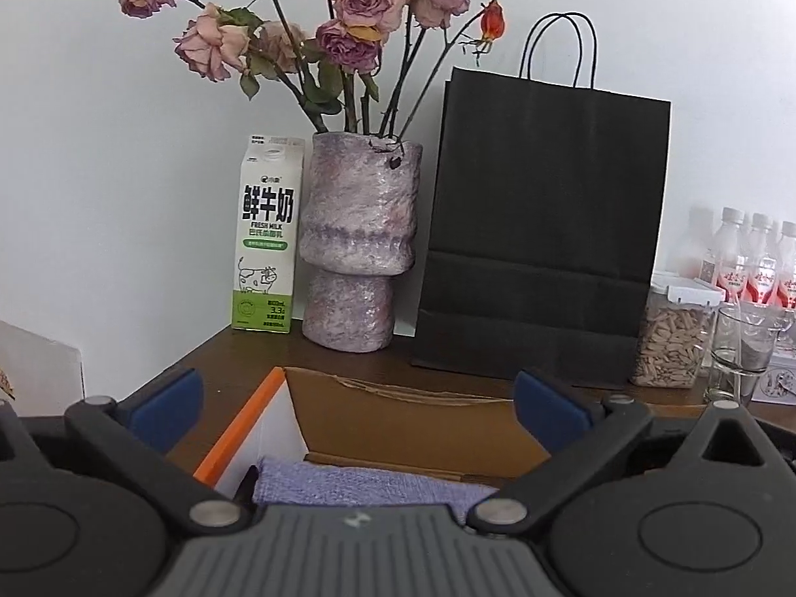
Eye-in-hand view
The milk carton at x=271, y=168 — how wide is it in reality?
70 mm

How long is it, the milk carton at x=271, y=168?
232 mm

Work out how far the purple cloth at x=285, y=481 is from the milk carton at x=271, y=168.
424 mm

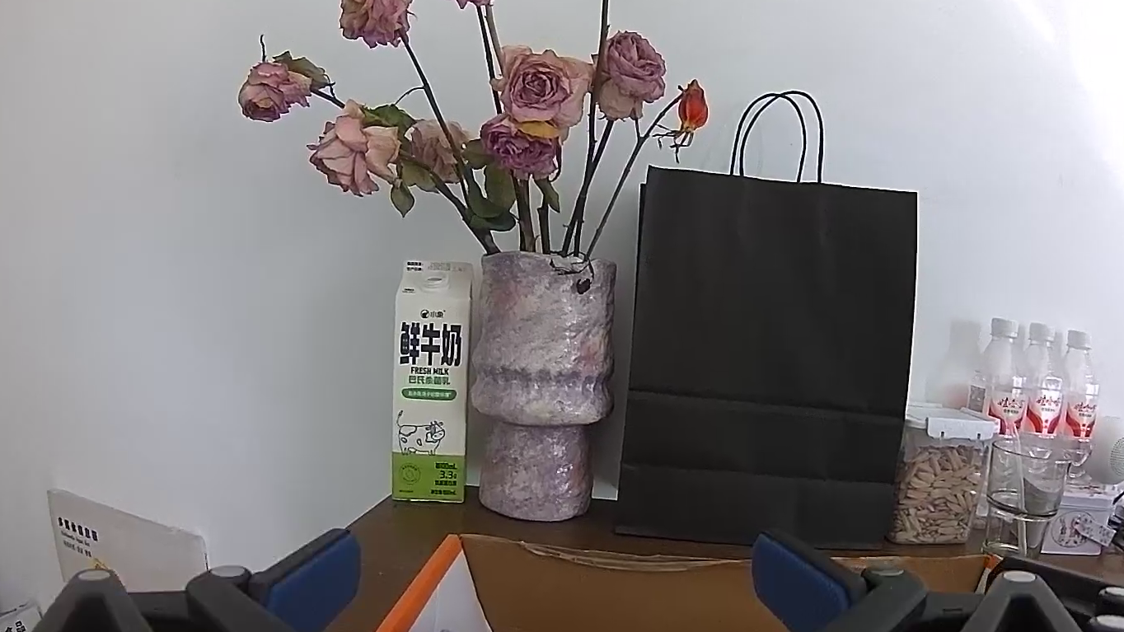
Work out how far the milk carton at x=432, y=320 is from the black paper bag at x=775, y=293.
311 mm

